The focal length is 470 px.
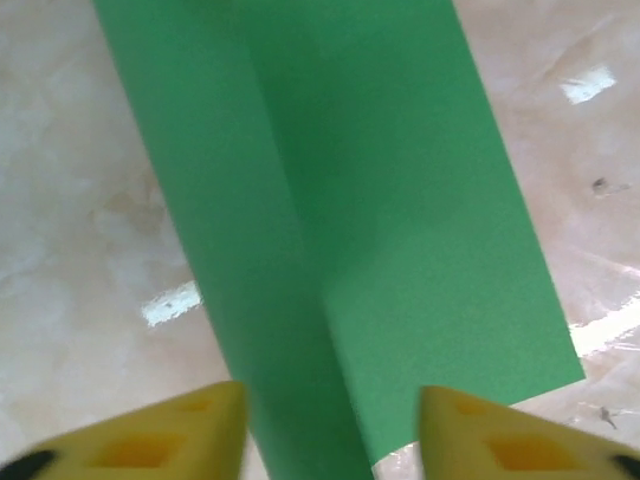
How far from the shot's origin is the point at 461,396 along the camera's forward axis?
0.085 meters

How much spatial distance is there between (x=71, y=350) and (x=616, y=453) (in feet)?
0.575

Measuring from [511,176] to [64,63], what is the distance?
161mm

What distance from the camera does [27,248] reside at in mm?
172

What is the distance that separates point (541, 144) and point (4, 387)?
8.54 inches

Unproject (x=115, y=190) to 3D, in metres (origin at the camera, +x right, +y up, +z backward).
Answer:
(-0.073, 0.018, -0.168)

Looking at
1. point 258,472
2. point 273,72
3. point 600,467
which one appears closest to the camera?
point 600,467

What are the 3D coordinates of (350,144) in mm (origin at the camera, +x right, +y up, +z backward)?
(10, 32, -155)

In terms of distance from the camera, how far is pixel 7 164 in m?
0.169

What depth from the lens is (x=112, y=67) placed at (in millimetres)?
163

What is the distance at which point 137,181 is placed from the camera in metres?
0.167

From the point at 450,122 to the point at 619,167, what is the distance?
0.062m

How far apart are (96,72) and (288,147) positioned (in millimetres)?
74

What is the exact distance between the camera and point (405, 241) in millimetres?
159

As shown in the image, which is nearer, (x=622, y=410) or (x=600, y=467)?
(x=600, y=467)

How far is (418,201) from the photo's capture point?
0.157 meters

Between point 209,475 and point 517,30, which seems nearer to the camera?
point 209,475

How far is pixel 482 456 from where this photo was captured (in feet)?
0.208

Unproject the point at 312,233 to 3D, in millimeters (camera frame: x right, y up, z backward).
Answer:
(-2, 2, -160)

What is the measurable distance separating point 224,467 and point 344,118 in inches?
4.42

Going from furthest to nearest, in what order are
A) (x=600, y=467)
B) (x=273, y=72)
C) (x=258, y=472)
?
(x=258, y=472) > (x=273, y=72) > (x=600, y=467)

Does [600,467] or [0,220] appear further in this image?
[0,220]

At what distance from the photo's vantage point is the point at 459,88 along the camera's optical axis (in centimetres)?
15.5
